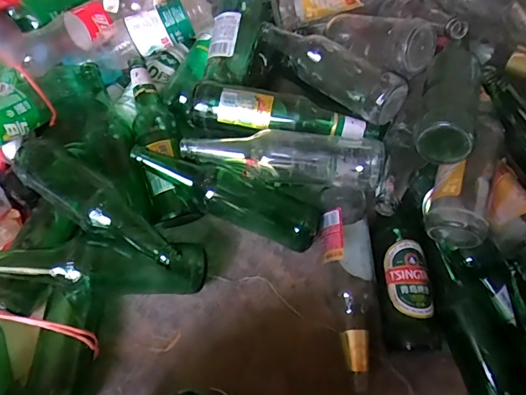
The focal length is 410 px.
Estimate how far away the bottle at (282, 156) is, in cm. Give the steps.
Edges: (180, 148), (384, 165)
True span ≈ 27.9 cm
Span in pixels = √((384 − 180)² + (165 − 148)²) = 205 px
Distance from the camera = focal length × true span ÷ span in pixels = 410 × 27.9 ÷ 205 = 55.8 cm
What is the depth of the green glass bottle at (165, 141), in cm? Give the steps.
Edges: (133, 60), (182, 225)
True span ≈ 25.3 cm
Span in pixels = √((182 − 133)² + (225 − 60)²) = 172 px
Distance from the camera = focal length × true span ÷ span in pixels = 410 × 25.3 ÷ 172 = 60.3 cm
